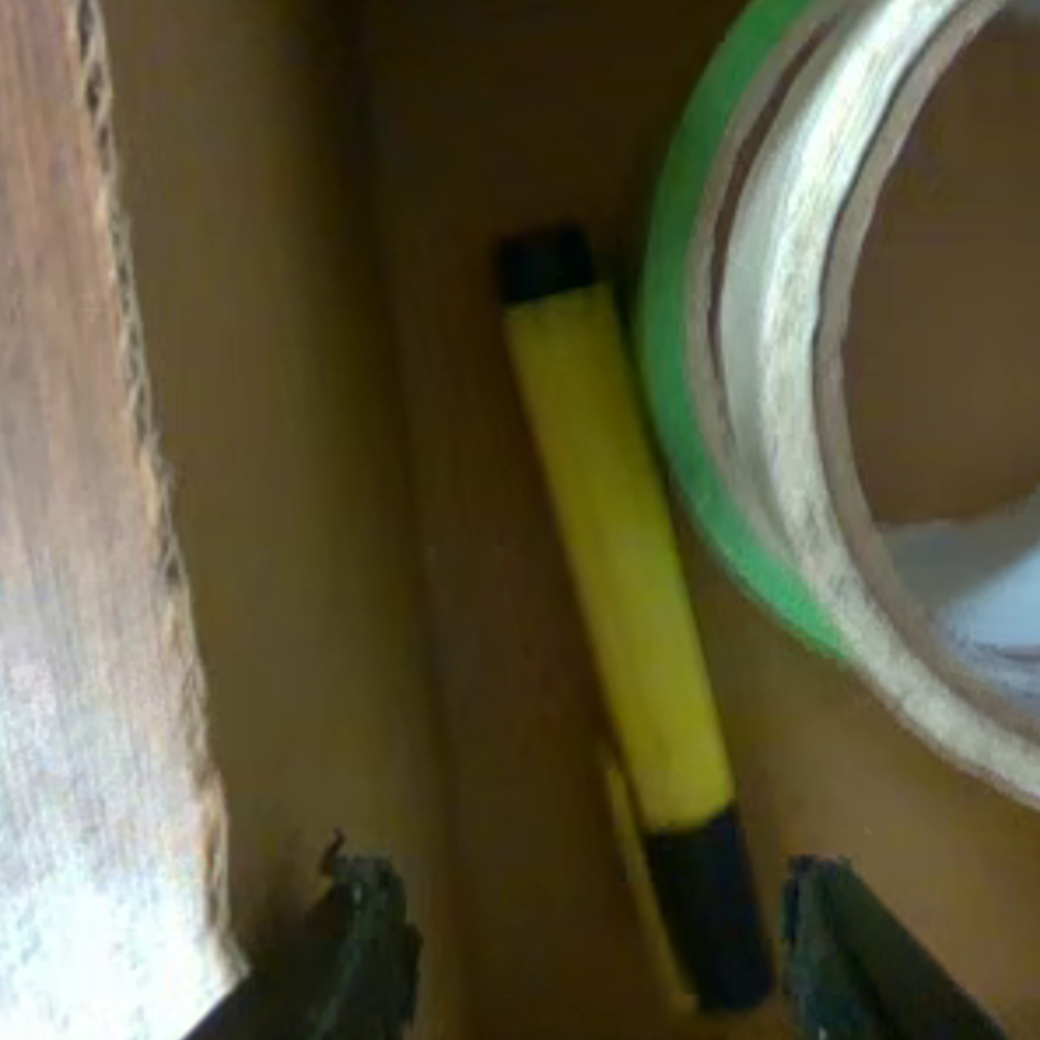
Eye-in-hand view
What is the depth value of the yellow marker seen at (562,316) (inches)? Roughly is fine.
6 in
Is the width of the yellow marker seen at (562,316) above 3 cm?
No
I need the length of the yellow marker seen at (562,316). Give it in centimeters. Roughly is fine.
13 cm
